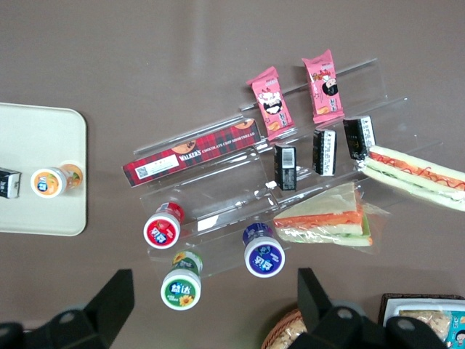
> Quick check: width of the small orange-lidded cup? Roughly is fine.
About 5 centimetres, judging by the image.
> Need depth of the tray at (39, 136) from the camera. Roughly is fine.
Estimated at 56 centimetres.
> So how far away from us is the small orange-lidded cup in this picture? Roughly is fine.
Looks like 50 centimetres.
